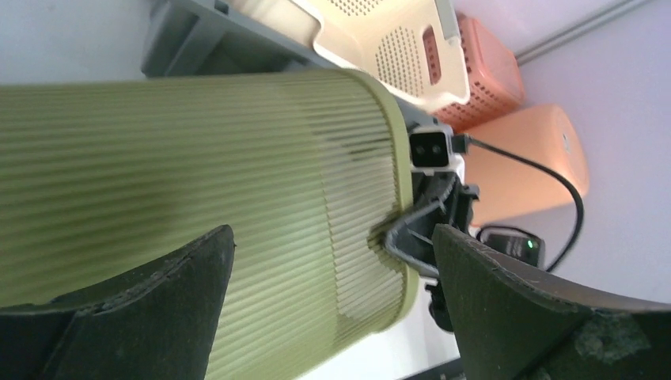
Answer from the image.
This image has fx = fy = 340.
Can you confirm the jaws are lined up with the green ribbed basket at (143, 162) to within 4 cm? (Y/N)
N
How far ahead along the tool axis is the green ribbed basket at (143, 162) from the TCP in cm?
3
